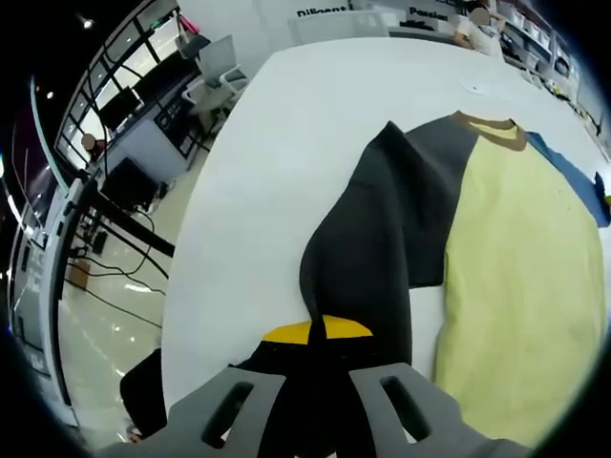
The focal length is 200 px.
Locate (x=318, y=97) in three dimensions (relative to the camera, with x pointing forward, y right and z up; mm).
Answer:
(263, 13, 201)

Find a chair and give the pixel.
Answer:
(220, 62)

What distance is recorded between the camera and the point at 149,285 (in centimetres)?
116.1

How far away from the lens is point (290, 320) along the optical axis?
0.423 feet

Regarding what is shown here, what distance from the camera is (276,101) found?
0.290m

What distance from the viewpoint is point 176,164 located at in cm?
151.4

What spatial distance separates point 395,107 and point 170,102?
6.363ft

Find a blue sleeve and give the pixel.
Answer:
(573, 176)

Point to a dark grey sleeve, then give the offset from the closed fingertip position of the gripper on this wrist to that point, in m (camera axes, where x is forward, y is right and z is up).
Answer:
[382, 229], offset (0.006, 0.051, 0.050)

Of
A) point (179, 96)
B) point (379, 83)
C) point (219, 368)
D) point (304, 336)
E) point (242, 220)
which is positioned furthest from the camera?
point (179, 96)

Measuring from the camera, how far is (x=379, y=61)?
12.61 inches

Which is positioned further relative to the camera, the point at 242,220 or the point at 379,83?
the point at 379,83

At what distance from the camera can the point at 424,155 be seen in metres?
0.145

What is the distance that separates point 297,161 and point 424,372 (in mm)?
213

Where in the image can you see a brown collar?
[492, 129]

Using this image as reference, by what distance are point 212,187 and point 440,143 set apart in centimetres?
25.7

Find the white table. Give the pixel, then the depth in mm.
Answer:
(286, 124), 241 mm

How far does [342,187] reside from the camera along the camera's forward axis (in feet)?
0.559

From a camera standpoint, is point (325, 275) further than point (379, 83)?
No

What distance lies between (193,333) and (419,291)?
0.183m

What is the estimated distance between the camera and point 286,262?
0.493 feet

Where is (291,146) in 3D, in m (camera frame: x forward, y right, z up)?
(0.214, -0.021, 0.093)
